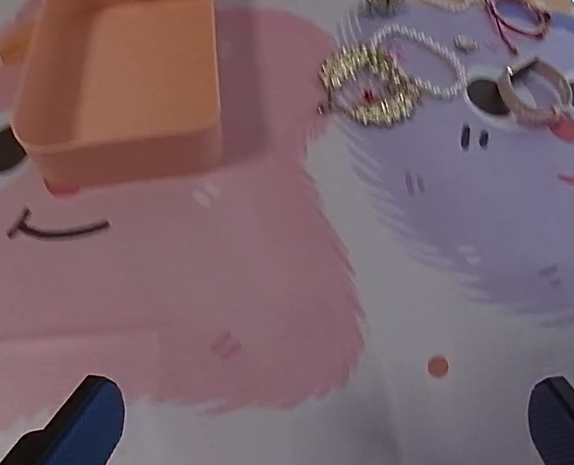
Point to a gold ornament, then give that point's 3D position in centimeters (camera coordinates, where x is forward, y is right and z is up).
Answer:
(368, 83), at (34.3, 5.9, 11.0)

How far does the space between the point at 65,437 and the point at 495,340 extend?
9.85 inches

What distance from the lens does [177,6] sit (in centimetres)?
36.3

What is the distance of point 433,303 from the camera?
275mm

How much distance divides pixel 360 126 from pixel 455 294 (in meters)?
0.131

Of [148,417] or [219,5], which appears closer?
[148,417]

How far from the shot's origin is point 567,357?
26.4 centimetres

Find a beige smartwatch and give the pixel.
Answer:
(534, 96)

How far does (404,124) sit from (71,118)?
0.235 meters

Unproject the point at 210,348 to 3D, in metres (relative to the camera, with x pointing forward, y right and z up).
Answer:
(0.257, -0.042, -0.063)

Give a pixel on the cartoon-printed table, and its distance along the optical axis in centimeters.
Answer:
[260, 305], 26.9 centimeters

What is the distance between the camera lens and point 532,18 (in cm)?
40.4

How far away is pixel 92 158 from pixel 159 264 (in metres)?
0.074

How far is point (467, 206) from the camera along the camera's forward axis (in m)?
0.304

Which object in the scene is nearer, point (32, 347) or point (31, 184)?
point (32, 347)

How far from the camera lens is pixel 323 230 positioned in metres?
0.290

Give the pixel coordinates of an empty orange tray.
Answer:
(126,75)

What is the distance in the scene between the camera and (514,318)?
274mm

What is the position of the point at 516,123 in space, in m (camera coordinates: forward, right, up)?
(0.340, 0.177, 0.086)

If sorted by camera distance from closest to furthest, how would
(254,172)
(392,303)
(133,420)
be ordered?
(133,420) < (392,303) < (254,172)

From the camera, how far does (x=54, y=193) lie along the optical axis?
28.9cm
